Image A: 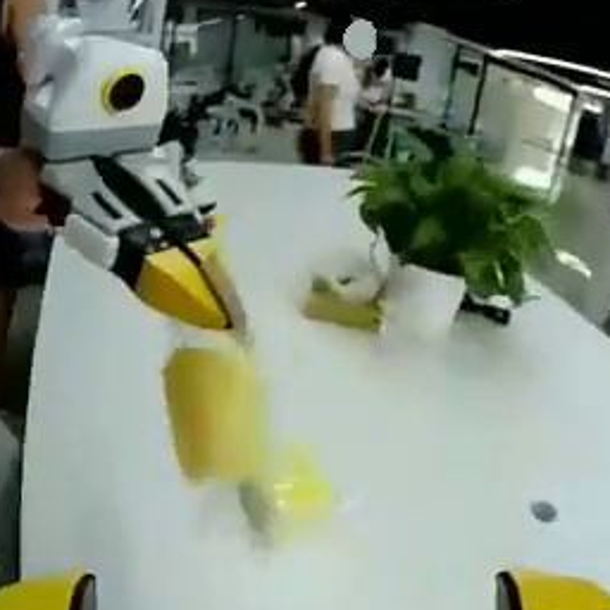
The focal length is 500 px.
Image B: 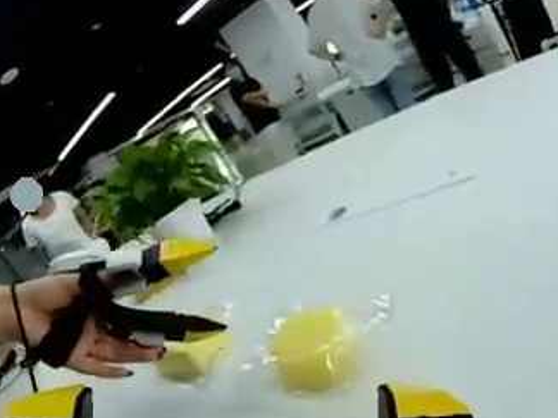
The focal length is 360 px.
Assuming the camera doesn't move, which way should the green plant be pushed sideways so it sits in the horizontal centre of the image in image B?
Right.

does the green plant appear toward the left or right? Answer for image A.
Right.

